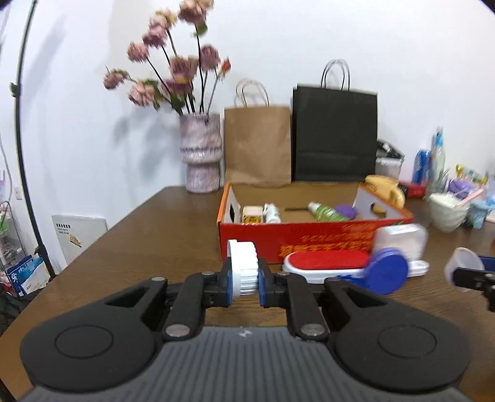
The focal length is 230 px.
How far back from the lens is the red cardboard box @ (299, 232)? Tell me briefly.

From the lens, the red cardboard box @ (299, 232) is about 12.5in away.

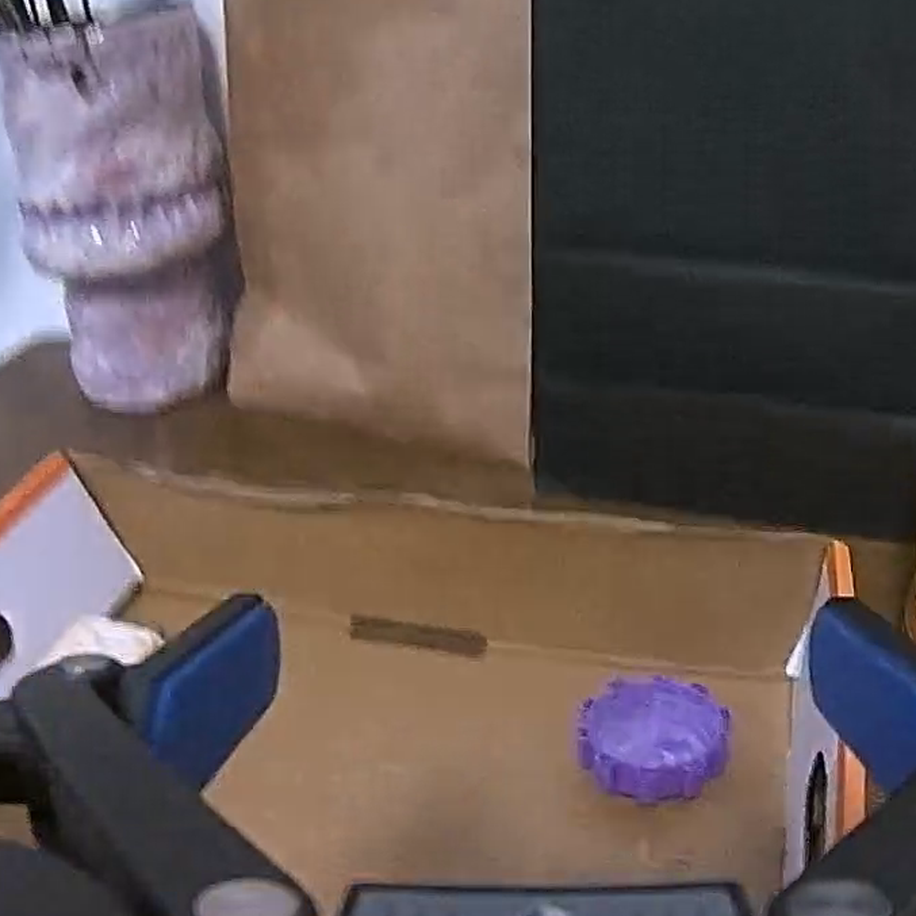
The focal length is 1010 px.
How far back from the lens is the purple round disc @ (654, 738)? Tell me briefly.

From the lens, the purple round disc @ (654, 738) is about 12.9in away.

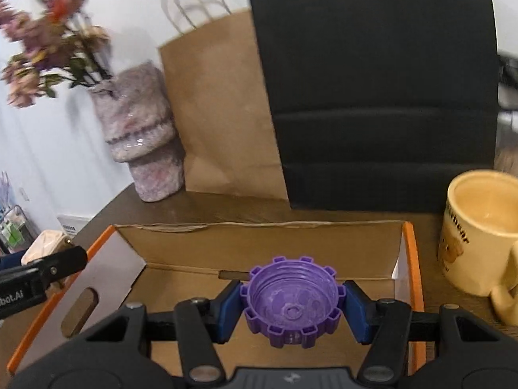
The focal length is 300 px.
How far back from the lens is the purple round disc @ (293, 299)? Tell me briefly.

From the lens, the purple round disc @ (293, 299) is about 5.4in away.

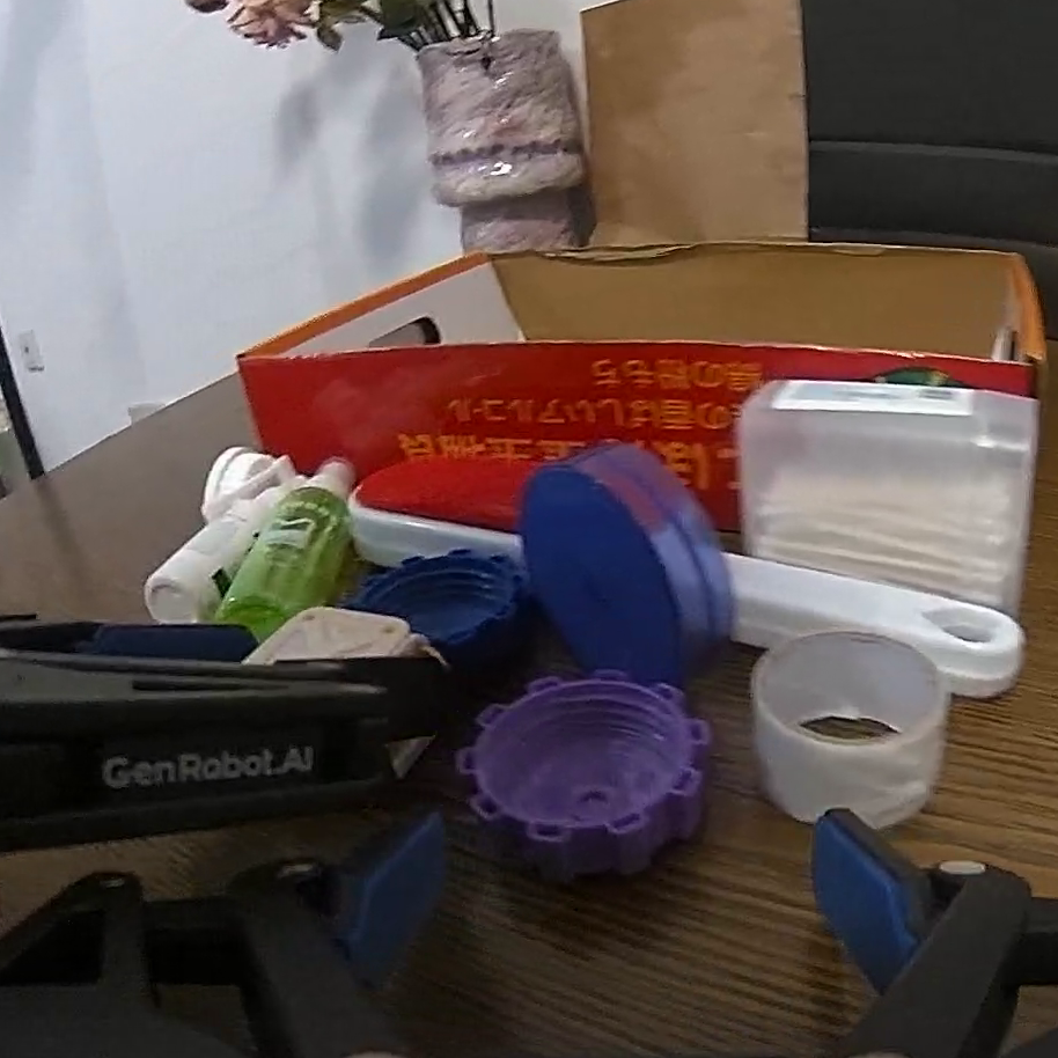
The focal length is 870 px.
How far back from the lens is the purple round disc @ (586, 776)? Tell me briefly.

From the lens, the purple round disc @ (586, 776) is about 7.5in away.

